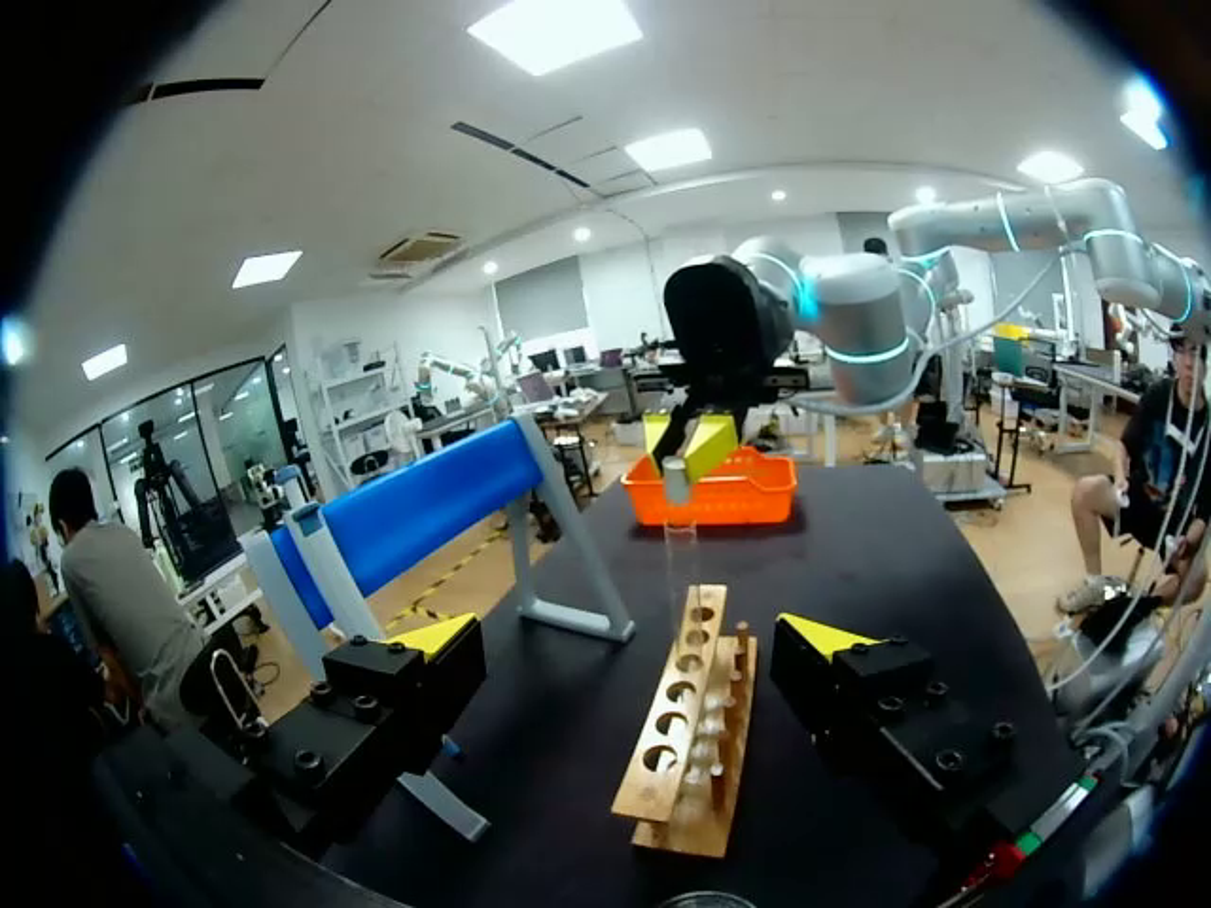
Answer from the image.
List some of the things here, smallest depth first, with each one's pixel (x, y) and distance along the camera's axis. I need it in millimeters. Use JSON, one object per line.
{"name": "blue and grey stand", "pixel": [318, 570], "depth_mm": 183}
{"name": "wooden test tube rack", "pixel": [649, 789], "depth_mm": 187}
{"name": "orange plastic basket", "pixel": [750, 487], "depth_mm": 611}

